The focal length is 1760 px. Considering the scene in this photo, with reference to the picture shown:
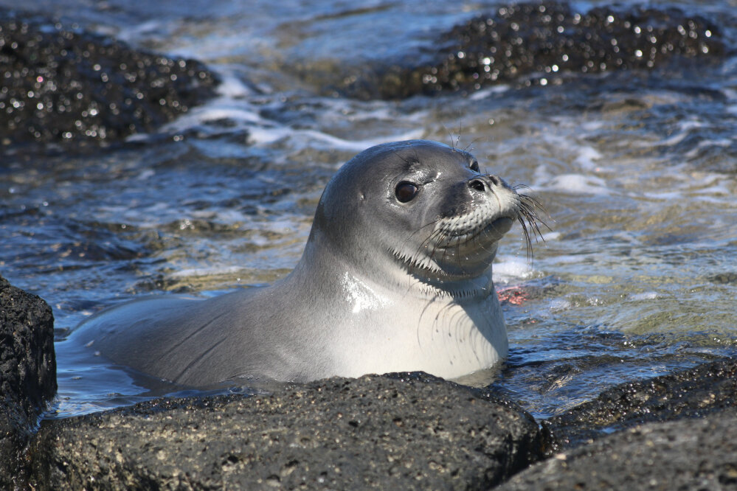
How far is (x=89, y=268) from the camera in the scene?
1335 centimetres

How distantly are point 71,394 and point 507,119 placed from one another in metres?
11.7

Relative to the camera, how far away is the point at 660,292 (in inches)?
410

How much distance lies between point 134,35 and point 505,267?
68.9 feet

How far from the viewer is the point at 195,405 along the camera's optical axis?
22.5 ft

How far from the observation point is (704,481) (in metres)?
4.49

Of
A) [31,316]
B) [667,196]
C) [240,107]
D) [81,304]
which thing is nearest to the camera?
[31,316]

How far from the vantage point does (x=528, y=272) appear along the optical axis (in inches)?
471

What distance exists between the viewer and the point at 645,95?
2027 cm

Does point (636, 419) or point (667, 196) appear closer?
point (636, 419)

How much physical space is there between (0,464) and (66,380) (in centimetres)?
203

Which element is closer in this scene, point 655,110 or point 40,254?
point 40,254

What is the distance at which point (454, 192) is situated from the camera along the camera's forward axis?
7930 millimetres

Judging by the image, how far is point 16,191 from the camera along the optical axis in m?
17.6

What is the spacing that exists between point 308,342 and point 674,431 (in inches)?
134

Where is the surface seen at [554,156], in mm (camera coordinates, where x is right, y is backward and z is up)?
(1819, -17250, 870)

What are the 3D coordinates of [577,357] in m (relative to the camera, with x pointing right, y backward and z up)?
(1.03, -8.66, -0.55)

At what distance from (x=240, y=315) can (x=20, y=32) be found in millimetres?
13837

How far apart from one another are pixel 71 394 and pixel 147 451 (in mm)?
2389

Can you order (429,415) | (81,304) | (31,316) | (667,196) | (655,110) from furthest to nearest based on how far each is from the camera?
(655,110), (667,196), (81,304), (31,316), (429,415)

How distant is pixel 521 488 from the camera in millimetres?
4918

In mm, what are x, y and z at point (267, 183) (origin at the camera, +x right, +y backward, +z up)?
(-994, -17344, 606)

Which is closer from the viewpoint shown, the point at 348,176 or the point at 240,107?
the point at 348,176
